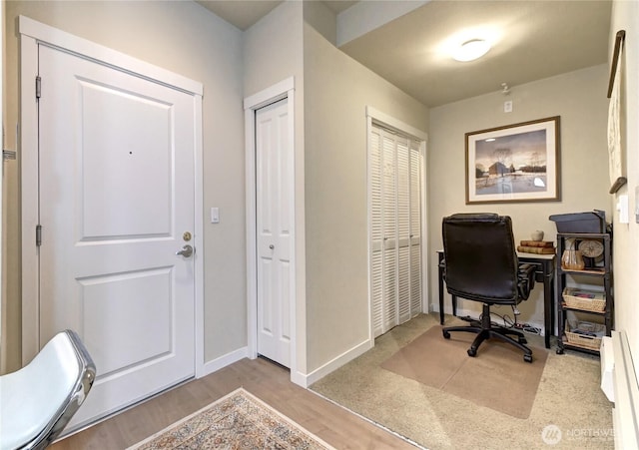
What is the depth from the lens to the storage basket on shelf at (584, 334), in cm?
238.1
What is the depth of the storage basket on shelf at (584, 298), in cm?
235.9
